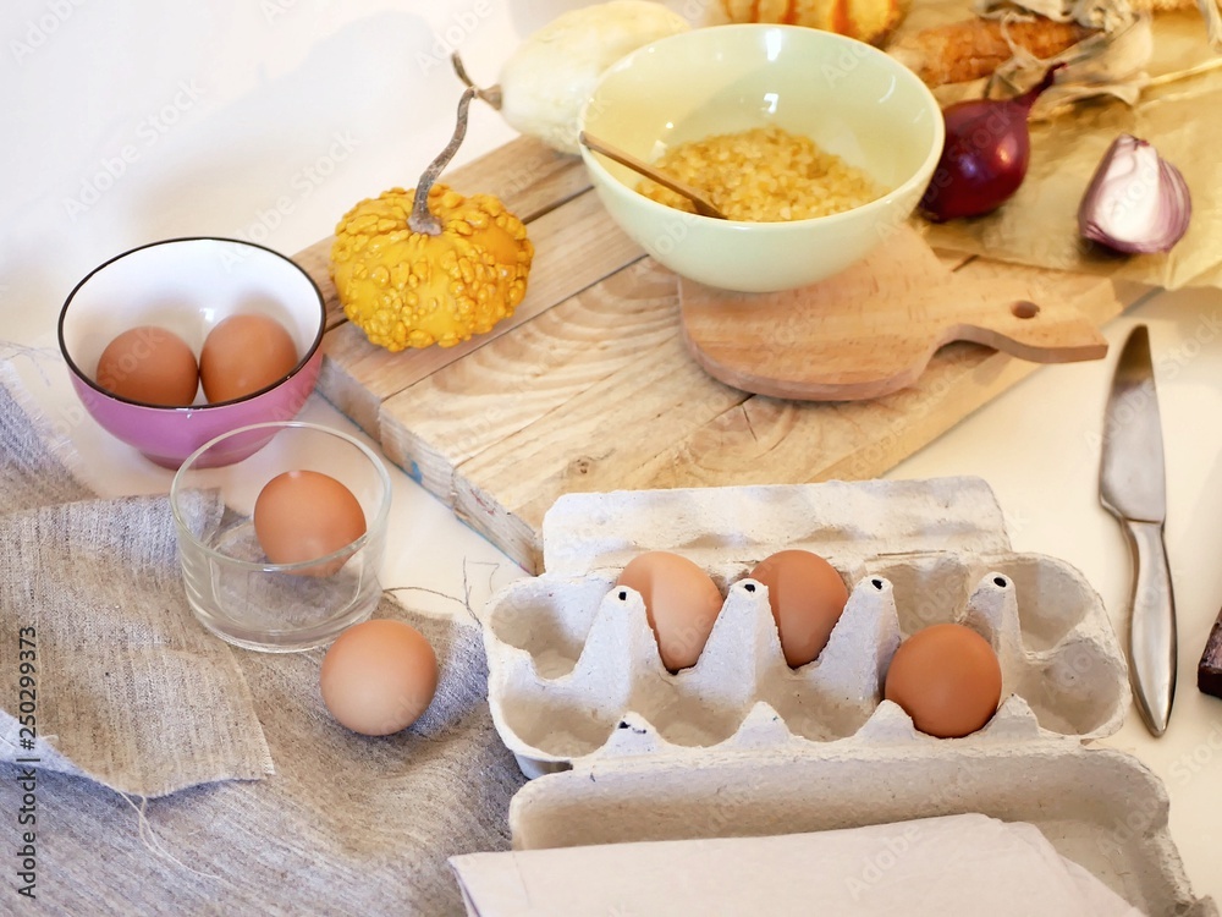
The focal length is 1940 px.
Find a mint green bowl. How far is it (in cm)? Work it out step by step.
Pixel: (753, 98)
Endpoints: (582, 149), (941, 144)
Apparent size = sqrt((941 - 582)**2 + (149 - 144)**2) = 359 px
Physical size ~ 17.1 cm
Depth = focal length * physical size / apparent size = 1940 * 17.1 / 359 = 92.4 cm
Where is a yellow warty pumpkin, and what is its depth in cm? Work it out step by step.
Pixel: (430, 261)
Endpoints: (345, 309), (511, 214)
Apparent size = sqrt((511 - 345)**2 + (309 - 214)**2) = 191 px
Physical size ~ 8.6 cm
Depth = focal length * physical size / apparent size = 1940 * 8.6 / 191 = 87.4 cm
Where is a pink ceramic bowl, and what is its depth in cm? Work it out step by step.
Pixel: (191, 314)
Endpoints: (64, 356), (325, 317)
Apparent size = sqrt((325 - 64)**2 + (356 - 317)**2) = 264 px
Physical size ~ 11.9 cm
Depth = focal length * physical size / apparent size = 1940 * 11.9 / 264 = 87.4 cm
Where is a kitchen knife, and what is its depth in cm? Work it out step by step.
Pixel: (1143, 523)
Endpoints: (1132, 333), (1157, 732)
Apparent size = sqrt((1157 - 1132)**2 + (732 - 333)**2) = 400 px
Physical size ~ 17.4 cm
Depth = focal length * physical size / apparent size = 1940 * 17.4 / 400 = 84.4 cm
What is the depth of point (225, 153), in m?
1.042
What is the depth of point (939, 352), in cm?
88.8
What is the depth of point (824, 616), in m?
0.739
